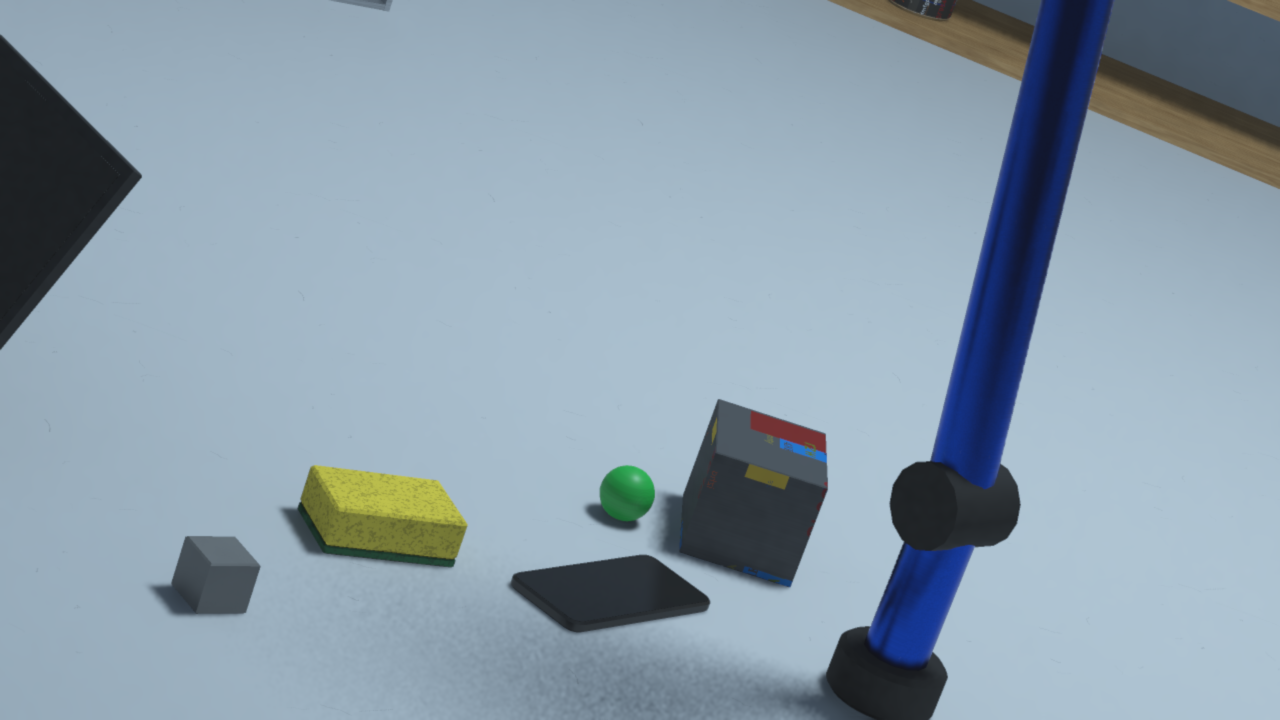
* **the cube @ (x=215, y=574) distance from lens (meters):** 2.0
* **depth reading for the phone @ (x=610, y=592) (meters):** 2.2
* **the box @ (x=754, y=493) z distance from camera (meters):** 2.3
* **estimated depth of the sponge @ (x=381, y=516) (meters):** 2.1
* **viewer distance to the spot at (x=963, y=285) (meters):** 3.1
* **estimated depth of the spot at (x=995, y=307) (meters):** 2.1
* **the box @ (x=754, y=493) to the cube @ (x=215, y=574) dist (meters):** 0.5
